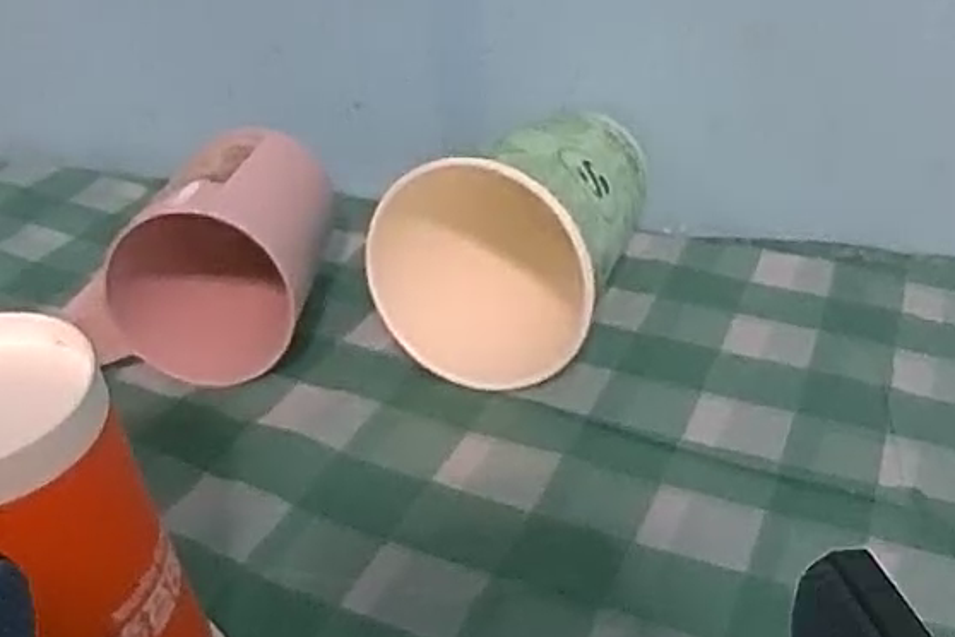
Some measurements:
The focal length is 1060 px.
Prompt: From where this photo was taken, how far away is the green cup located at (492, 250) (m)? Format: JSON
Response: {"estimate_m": 0.428}

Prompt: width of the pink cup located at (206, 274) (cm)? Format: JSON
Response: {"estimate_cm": 7.4}

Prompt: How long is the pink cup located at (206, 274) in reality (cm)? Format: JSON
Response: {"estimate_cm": 10.9}

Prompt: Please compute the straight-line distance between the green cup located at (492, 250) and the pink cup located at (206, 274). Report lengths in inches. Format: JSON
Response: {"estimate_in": 4.6}

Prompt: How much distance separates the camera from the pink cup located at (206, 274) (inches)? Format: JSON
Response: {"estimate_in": 16.9}

